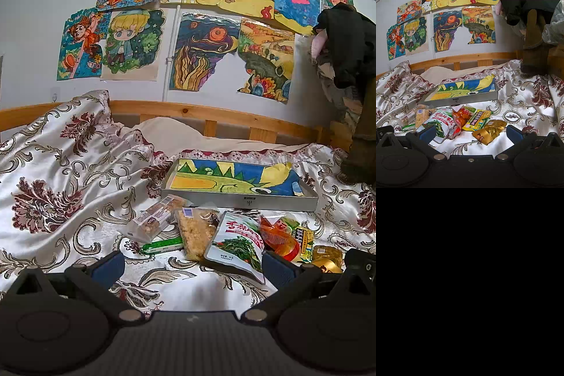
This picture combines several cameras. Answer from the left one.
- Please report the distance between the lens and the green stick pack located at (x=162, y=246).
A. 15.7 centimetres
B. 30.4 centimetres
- B
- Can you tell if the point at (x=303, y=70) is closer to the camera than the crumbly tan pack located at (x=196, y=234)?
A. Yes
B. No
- B
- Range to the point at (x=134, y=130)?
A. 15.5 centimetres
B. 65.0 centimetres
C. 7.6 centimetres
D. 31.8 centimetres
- B
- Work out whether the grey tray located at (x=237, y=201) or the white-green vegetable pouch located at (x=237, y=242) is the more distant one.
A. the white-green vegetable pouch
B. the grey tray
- B
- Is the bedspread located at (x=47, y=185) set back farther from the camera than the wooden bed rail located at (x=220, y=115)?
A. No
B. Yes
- A
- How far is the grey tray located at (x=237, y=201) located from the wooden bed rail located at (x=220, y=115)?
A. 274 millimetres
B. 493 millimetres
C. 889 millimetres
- B
